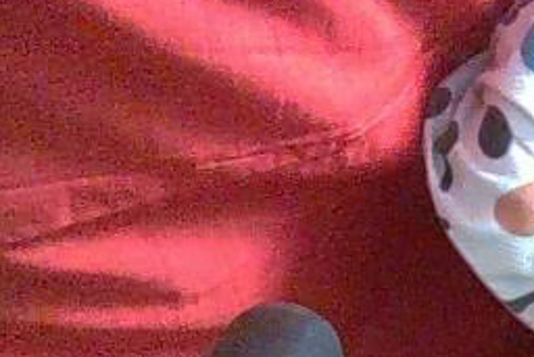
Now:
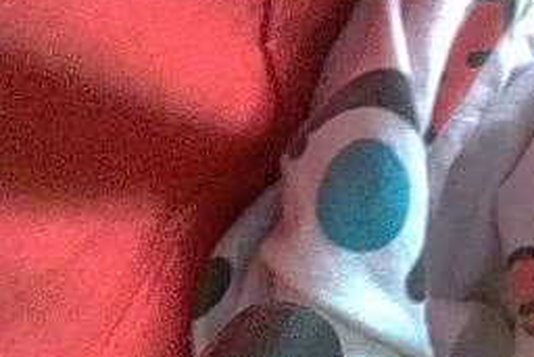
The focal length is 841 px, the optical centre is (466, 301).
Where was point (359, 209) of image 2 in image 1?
out of view
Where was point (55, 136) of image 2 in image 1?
out of view
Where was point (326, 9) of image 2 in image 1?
out of view
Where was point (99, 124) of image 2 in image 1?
out of view
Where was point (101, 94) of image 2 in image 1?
out of view
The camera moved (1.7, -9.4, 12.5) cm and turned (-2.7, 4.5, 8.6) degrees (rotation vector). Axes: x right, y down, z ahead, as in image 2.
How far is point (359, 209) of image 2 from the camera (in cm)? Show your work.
Same point in image 1: out of view, so can't triangulate
Depth ≈ 20.8 cm
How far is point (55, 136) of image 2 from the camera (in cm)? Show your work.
Same point in image 1: out of view, so can't triangulate
Depth ≈ 15.4 cm
